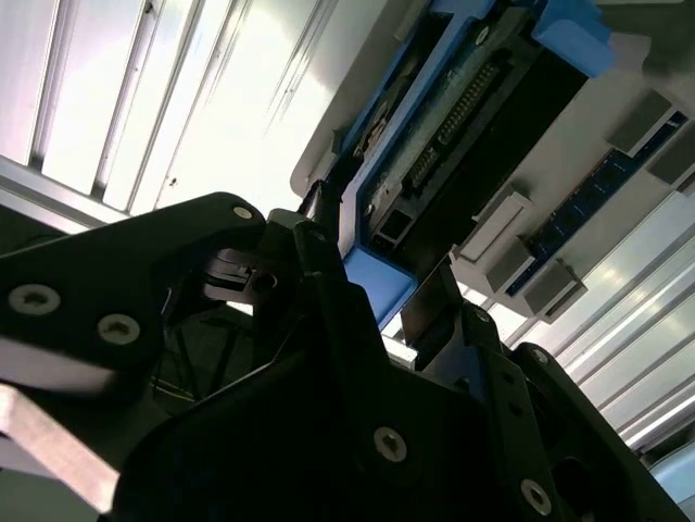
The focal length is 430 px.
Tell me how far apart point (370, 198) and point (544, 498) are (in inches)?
3.43

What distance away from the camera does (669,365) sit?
352 mm

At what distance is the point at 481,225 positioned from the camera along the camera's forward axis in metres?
0.27

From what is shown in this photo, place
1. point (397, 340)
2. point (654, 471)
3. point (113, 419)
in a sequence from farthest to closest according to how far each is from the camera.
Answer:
point (654, 471) > point (397, 340) > point (113, 419)

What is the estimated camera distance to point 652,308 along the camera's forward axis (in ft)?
1.06

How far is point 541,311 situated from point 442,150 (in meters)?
0.22

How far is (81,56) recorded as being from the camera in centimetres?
23.9

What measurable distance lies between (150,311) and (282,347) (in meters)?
0.03

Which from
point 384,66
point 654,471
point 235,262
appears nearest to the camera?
point 235,262

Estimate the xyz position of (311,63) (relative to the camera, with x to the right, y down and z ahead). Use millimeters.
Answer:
(-19, -109, 240)

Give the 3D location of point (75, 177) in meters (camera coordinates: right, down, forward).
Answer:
(-0.175, -0.053, 0.276)

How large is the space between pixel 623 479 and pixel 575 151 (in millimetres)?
218

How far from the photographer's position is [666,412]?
381 millimetres

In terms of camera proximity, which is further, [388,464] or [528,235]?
[528,235]

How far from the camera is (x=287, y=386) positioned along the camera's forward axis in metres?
0.07

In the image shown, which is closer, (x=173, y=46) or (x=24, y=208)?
(x=173, y=46)

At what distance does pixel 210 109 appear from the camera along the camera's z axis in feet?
0.83

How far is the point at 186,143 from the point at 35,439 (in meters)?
0.23

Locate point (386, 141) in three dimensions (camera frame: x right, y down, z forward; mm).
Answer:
(13, -37, 135)

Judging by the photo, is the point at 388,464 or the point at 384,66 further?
the point at 384,66

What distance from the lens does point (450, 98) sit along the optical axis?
0.361ft

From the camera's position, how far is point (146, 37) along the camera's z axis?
23.5cm

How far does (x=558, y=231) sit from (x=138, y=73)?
266 millimetres
